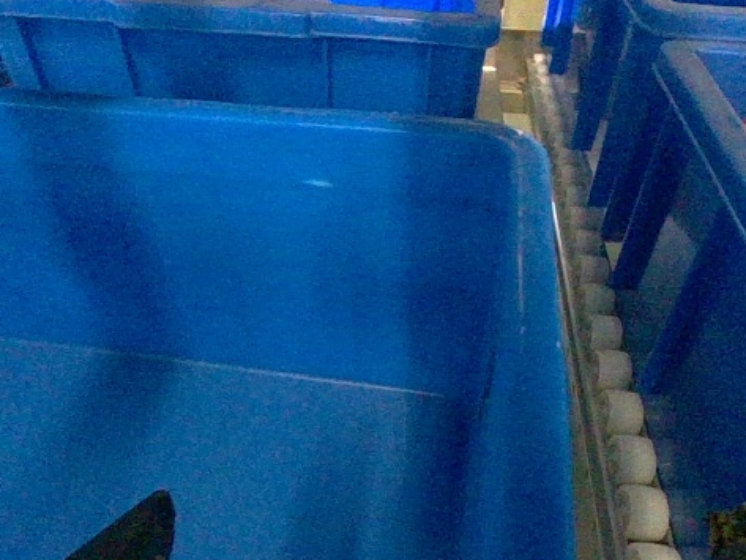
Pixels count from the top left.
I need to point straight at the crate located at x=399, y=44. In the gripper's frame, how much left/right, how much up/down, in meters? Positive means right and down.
[-0.005, -0.046]
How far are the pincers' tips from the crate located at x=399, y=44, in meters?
0.359
